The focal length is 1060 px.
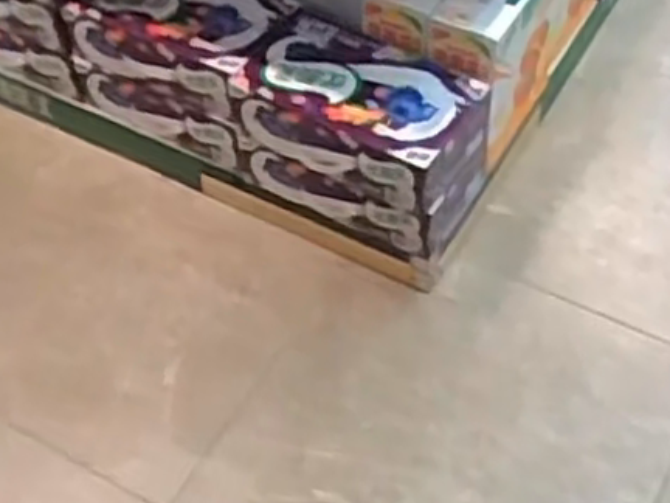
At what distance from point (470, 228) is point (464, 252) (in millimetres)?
41

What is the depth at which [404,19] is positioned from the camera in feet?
5.006

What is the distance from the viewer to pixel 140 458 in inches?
61.35

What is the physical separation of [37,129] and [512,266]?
2.814 feet

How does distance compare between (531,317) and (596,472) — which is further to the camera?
(531,317)

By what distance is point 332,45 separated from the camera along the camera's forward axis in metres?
1.571

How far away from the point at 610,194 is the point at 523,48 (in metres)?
0.351

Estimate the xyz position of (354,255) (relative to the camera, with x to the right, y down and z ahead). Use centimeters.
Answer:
(3.2, 0.5, 171.8)

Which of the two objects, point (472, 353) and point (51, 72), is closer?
point (472, 353)

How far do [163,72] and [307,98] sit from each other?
0.252m

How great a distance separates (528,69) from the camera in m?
1.647

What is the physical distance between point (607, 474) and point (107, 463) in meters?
0.701

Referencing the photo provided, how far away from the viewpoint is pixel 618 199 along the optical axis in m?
1.798

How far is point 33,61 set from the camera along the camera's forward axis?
1.793 metres

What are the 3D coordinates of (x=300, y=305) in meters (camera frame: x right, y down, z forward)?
(-0.054, 0.082, 1.683)

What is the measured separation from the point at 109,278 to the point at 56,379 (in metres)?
0.193

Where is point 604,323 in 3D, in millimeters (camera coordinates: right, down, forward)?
(423, 112, 1667)

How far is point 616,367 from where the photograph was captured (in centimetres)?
162.5

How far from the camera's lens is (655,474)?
152.6 cm

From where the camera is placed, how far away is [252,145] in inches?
64.43

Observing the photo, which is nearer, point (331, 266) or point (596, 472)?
point (596, 472)
